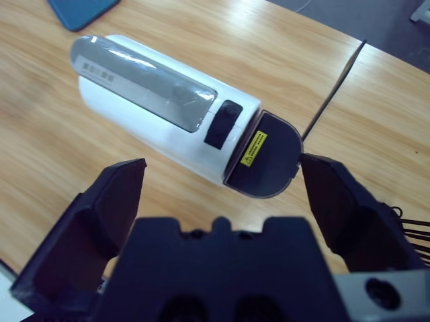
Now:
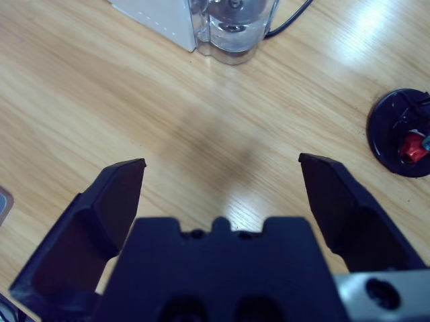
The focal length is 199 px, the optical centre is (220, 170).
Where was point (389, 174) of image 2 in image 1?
hidden
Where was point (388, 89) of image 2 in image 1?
hidden
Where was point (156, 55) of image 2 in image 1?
[203, 190]
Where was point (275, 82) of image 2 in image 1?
[279, 203]
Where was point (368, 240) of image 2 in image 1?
on the gripper
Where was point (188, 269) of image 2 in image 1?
on the gripper
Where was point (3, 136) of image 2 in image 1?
hidden
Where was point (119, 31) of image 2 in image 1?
[179, 176]
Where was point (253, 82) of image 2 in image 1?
[265, 204]
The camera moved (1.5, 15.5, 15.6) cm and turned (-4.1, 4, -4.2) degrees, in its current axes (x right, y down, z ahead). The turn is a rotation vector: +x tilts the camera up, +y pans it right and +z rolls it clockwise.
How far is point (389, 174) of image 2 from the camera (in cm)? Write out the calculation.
Same point in image 1: hidden, so can't triangulate
Depth by eye ≈ 24.5 cm
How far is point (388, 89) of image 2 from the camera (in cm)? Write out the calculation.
Same point in image 1: hidden, so can't triangulate
Depth by eye ≈ 25.1 cm
